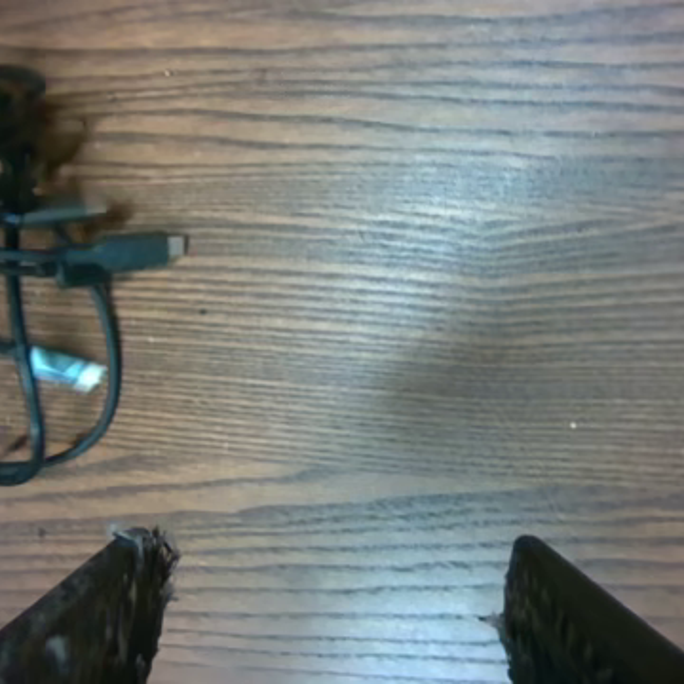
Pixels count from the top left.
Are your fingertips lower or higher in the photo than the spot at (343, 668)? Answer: The fingertips are higher in the photo.
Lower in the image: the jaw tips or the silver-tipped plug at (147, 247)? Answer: The jaw tips are lower in the image.
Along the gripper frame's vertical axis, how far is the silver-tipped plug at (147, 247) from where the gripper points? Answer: 0.6 cm up relative to the gripper axis.
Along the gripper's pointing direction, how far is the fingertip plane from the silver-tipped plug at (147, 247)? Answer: 15.2 cm ahead.
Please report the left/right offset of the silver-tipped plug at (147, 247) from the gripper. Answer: Close to 7.5 cm to the left.
